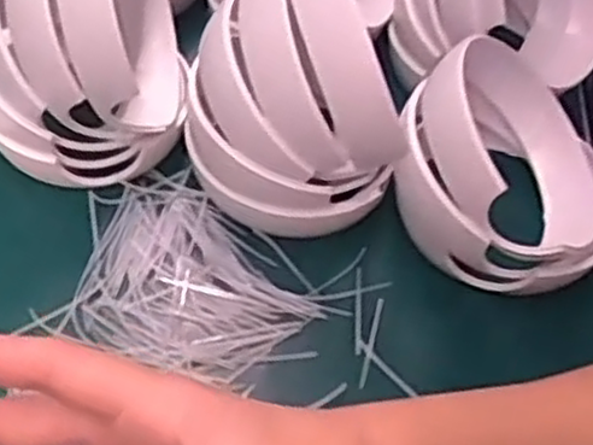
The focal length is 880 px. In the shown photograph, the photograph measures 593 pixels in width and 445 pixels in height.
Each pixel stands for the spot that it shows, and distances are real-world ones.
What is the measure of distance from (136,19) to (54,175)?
9.6cm

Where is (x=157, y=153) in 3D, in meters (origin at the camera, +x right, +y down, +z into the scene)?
(-0.074, -0.037, 0.465)

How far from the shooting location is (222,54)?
40.5cm

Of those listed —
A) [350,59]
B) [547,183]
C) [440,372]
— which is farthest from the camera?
[547,183]

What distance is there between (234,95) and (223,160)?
37mm

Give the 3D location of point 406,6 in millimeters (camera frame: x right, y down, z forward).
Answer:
(64, -126, 514)

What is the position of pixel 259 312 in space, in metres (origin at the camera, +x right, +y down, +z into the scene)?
(-0.018, 0.044, 0.428)

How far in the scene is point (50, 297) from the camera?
42.1cm

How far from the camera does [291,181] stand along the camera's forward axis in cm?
42.3

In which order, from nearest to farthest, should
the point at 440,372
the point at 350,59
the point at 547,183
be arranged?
the point at 350,59 < the point at 440,372 < the point at 547,183

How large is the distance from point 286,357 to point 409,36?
0.214 metres

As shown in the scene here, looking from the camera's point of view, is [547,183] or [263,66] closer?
[263,66]

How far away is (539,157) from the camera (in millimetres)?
488

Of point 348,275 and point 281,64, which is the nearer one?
point 281,64

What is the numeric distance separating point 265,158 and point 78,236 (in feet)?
0.359

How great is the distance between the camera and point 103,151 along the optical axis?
0.454 m

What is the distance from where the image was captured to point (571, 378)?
1.138ft

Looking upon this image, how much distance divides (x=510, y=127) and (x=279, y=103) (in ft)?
0.535

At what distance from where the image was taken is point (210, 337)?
41.7 cm

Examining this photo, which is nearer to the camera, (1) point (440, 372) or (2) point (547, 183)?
(1) point (440, 372)

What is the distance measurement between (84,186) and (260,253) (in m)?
0.101

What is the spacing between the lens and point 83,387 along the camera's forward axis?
0.239m

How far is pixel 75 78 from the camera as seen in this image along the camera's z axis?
1.319ft
